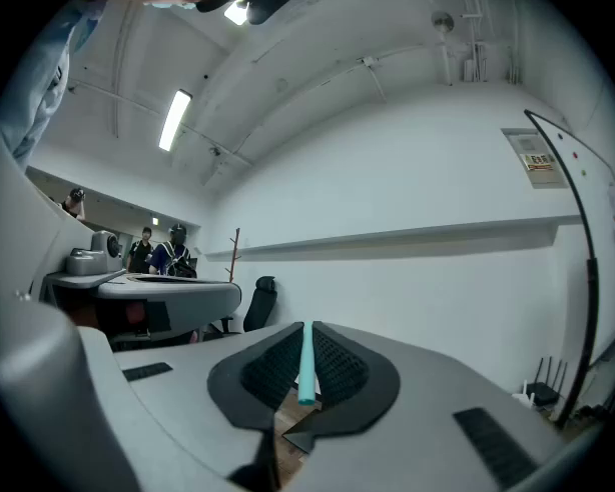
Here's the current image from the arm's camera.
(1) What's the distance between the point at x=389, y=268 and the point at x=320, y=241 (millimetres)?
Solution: 607 mm
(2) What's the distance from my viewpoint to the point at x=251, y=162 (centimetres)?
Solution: 247.8 cm
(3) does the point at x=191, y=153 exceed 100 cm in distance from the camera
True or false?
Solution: true
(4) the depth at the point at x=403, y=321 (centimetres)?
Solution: 85.3 cm
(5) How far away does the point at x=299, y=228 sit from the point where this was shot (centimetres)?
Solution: 139.1 cm
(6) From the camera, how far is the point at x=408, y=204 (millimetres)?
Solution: 874 mm
